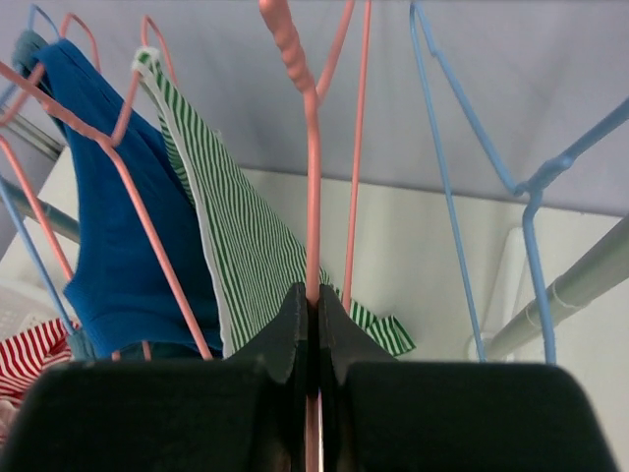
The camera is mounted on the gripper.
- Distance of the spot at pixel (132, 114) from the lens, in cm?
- approximately 39.3 centimeters
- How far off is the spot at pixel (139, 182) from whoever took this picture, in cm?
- approximately 35.0 centimeters
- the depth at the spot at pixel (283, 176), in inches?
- approximately 26.8 inches
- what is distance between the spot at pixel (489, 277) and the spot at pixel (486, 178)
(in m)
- approximately 0.142 meters
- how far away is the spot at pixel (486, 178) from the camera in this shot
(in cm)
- approximately 54.8 centimeters
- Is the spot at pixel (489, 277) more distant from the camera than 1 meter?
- no
